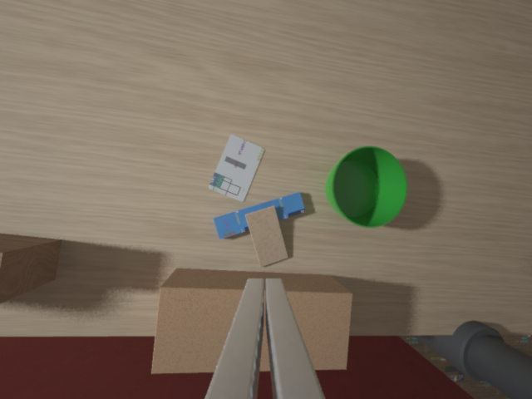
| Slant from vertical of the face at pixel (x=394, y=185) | 12 deg |
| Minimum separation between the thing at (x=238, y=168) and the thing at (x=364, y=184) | 102 mm |
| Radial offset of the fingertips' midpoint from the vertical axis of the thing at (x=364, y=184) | 181 mm |
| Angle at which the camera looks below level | 82 deg |
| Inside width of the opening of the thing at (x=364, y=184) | 108 mm |
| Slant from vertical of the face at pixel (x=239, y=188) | 90 deg |
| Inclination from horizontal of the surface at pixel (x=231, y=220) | 0 deg |
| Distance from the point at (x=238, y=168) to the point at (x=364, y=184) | 199 mm |
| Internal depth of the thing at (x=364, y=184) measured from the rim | 44 mm |
